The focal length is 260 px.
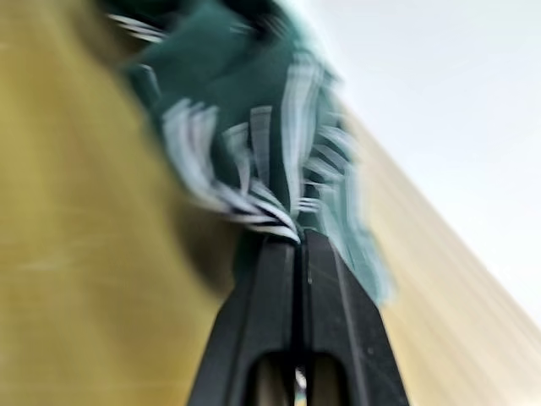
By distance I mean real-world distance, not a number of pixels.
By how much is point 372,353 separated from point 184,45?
0.526 ft

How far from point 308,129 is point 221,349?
0.10 metres

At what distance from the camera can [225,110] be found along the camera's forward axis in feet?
0.41

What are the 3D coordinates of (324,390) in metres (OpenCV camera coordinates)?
(0.011, 0.036, 0.055)

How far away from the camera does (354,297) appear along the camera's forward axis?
63 mm

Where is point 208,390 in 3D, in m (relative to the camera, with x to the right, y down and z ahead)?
(-0.013, 0.034, 0.052)

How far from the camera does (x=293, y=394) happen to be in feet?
0.20

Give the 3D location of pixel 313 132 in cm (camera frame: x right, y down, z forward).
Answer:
(2.1, -4.4, 13.2)

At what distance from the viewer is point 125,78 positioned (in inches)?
6.85

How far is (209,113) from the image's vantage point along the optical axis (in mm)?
126

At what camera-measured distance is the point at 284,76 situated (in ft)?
0.39

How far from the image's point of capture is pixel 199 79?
0.13 m

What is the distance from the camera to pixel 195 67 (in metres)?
0.13

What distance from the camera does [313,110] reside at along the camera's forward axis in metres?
0.13
